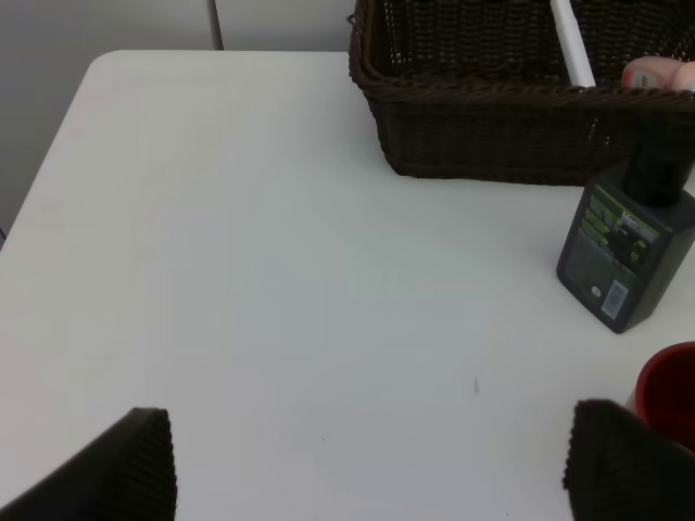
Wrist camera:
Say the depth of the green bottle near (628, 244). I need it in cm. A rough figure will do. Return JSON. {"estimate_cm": 39}
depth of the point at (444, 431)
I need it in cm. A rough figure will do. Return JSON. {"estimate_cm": 39}
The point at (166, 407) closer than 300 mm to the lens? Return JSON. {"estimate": false}
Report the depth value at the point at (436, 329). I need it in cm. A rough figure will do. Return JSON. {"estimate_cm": 44}
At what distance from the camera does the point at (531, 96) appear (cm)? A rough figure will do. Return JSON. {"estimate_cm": 44}
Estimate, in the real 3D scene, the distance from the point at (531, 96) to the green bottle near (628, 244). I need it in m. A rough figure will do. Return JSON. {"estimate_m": 0.12}
